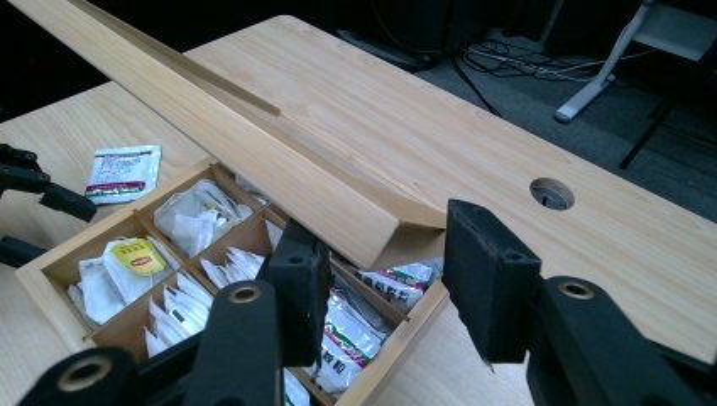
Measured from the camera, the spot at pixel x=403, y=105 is 51.1 cm away.
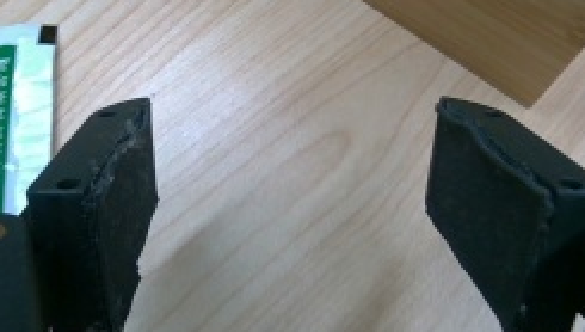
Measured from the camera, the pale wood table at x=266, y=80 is 13.5 cm away.
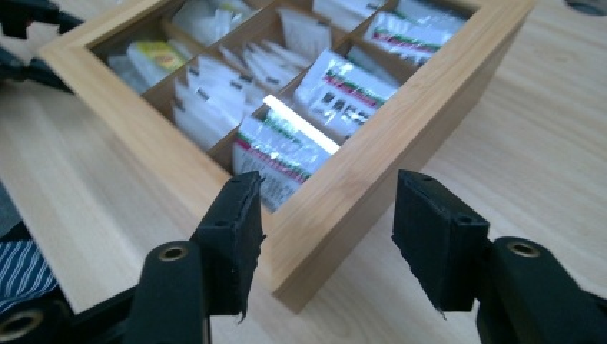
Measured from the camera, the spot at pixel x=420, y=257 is 8.5 cm away.
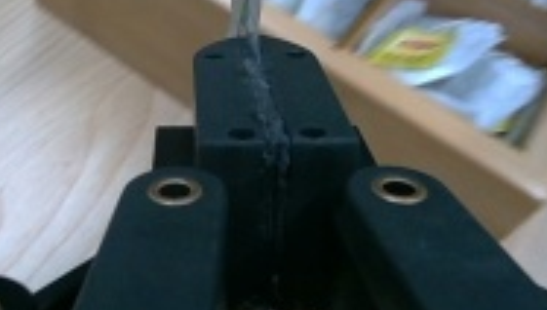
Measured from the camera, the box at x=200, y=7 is 23.0 cm away.
